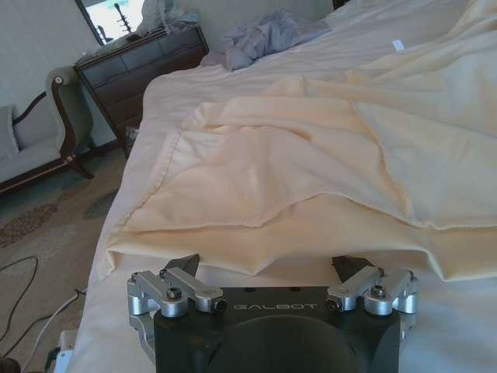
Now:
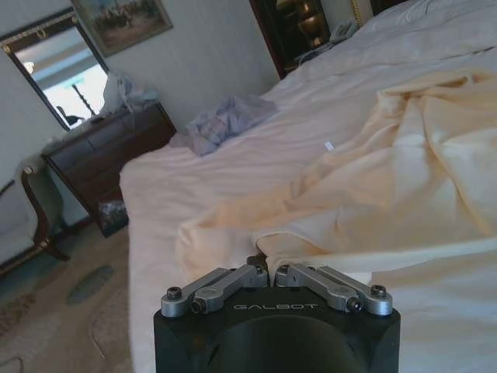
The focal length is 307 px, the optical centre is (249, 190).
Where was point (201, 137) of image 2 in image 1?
[236, 49]
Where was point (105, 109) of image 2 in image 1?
[142, 26]
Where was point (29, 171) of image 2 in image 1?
[60, 81]
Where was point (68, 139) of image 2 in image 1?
[101, 54]
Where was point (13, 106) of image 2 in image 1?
[50, 11]
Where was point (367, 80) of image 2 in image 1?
out of view
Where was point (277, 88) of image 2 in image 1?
[333, 15]
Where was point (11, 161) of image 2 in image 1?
[45, 71]
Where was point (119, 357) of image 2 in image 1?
hidden
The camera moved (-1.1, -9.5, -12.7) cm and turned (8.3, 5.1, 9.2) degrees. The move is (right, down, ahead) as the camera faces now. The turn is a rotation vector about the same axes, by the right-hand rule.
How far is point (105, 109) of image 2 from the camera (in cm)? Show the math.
Match in image 1: (142, 26)
Lens distortion: small
Corrected for the turn = (142, 26) rotated by (-8.3, -5.1, -9.2) degrees = (97, 95)
Parallax in y = 95 - 109 = -14 px
Pixels from centre = 95 - 190 = -95 px
Depth = (focal length · move down - pixels from centre · move ahead) / parallax = (307 · (-9.5) - (-95) · (-12.7)) / (-14) = (-2916.5 - 1206.5) / (-14) = -4123 / (-14) = 294.5 cm
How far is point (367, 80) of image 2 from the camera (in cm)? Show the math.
Match in image 1: out of view, so can't triangulate
Depth by eye ≈ 102.6 cm
